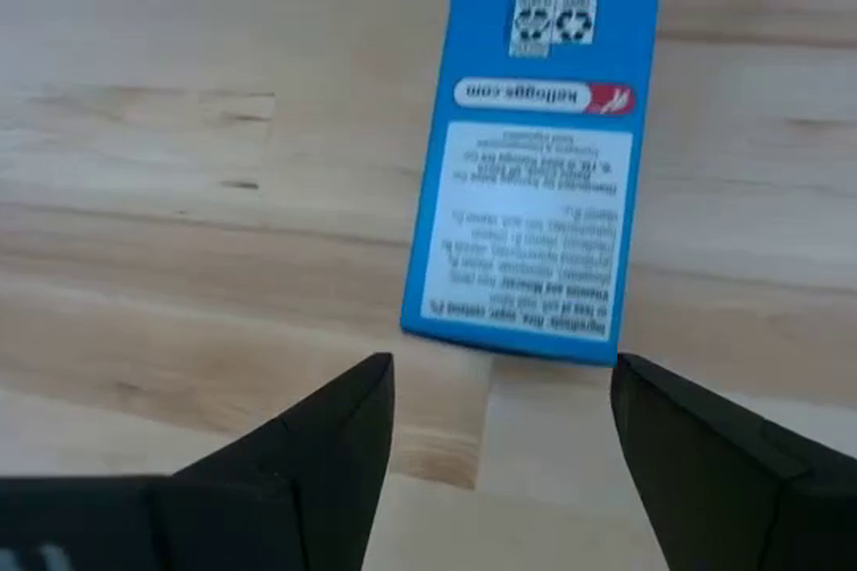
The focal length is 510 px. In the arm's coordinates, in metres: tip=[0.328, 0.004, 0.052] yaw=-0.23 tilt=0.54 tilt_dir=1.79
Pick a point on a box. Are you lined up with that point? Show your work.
Box: at (532, 168)
Going straight down, the gripper lands at: (537, 368)
Offset right in the image ≈ 0.007 m
Offset up in the image ≈ 0.043 m
Image right, in the arm's axes = (cos(yaw), sin(yaw)) = (cos(-0.23), sin(-0.23)) = (0.974, -0.228)
Image up, in the arm's axes = (-sin(yaw), cos(yaw)) = (0.228, 0.974)
Move = offset right * image right + offset up * image up = 0.007 * (0.974, -0.228) + 0.043 * (0.228, 0.974) = (0.017, 0.040) m
Target = tip + move = (0.328, 0.004) + (0.017, 0.040) = (0.345, 0.044) m
Distance to move = sqrt(0.017^2 + 0.040^2) = 0.043 m
Lined up (within 0.02 m)? 0.043 >= 0.02, so no
